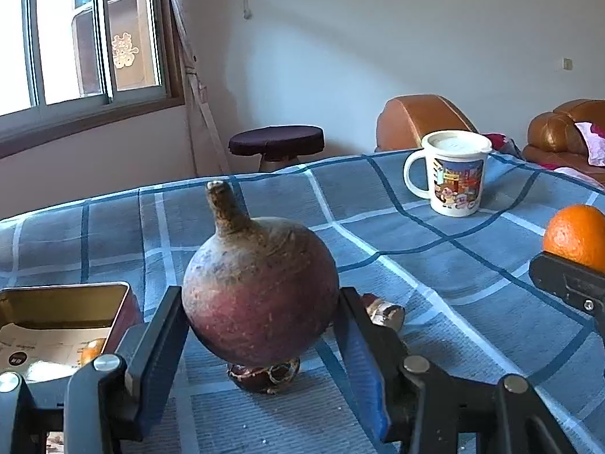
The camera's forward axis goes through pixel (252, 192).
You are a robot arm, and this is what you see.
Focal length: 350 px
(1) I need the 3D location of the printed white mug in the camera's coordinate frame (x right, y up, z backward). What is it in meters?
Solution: (0.241, 0.058, -0.384)
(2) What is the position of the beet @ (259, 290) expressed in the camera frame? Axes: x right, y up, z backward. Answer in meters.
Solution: (0.000, -0.023, -0.091)
